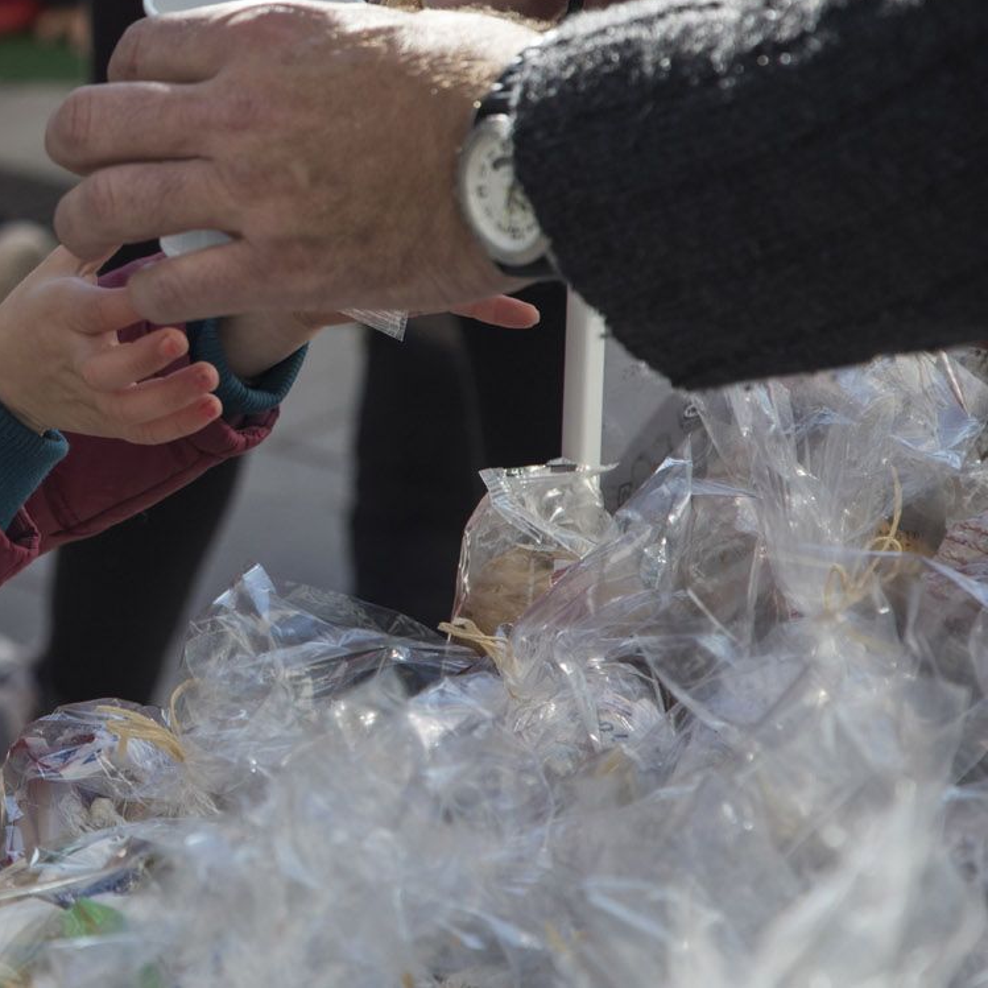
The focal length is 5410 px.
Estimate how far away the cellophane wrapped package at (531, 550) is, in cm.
190.7
